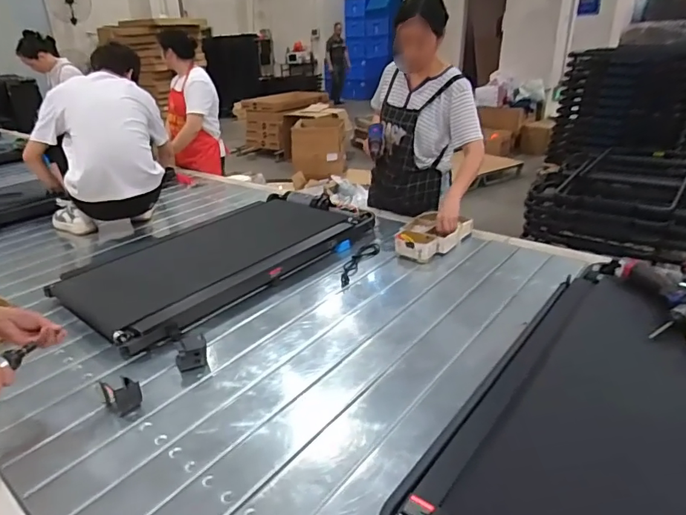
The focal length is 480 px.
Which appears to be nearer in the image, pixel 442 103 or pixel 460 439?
pixel 460 439

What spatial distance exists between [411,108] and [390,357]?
1.082 metres

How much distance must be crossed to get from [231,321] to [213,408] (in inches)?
13.08

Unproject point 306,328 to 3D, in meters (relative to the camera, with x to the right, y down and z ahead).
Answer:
(-0.105, 0.198, 1.319)

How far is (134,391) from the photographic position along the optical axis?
37.97 inches

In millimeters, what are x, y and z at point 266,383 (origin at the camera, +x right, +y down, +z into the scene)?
(-173, 283, 1058)

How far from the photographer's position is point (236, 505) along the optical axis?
769mm

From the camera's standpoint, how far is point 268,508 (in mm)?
761

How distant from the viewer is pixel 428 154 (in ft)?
6.332

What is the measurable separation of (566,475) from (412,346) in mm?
467

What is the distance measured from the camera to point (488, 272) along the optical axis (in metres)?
1.616

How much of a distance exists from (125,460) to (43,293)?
77.9cm

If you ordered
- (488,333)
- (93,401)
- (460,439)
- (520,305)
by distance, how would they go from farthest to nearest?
1. (520,305)
2. (488,333)
3. (93,401)
4. (460,439)

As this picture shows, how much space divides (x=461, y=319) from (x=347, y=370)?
15.28 inches

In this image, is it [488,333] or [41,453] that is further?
[488,333]

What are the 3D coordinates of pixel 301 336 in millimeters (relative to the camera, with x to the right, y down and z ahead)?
(-116, 215, 1289)

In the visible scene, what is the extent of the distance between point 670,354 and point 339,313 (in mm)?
755

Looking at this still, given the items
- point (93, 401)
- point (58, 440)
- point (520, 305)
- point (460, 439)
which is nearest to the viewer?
point (460, 439)

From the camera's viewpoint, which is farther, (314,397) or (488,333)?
(488,333)

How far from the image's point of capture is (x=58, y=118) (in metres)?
1.815

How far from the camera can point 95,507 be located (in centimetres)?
76.0

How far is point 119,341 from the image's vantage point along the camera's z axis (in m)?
1.096

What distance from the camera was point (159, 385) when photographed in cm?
103.2
